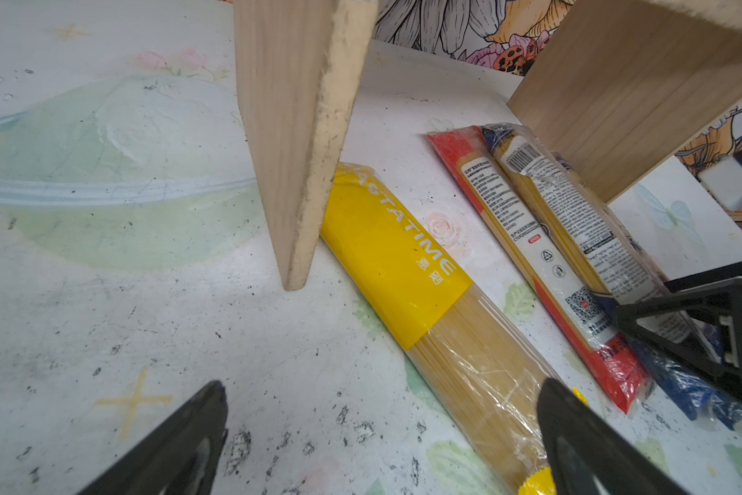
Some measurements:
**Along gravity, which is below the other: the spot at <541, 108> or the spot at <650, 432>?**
It's the spot at <650, 432>.

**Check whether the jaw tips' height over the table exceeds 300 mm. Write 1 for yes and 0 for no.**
0

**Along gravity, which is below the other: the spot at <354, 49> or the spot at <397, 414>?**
The spot at <397, 414> is lower.

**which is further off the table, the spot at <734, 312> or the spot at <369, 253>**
It's the spot at <734, 312>.

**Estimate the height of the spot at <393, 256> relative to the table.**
It's 32 mm up.

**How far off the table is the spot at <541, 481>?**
Its height is 25 mm.

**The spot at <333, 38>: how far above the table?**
It's 171 mm up.

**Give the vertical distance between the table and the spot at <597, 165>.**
It's 40 mm up.

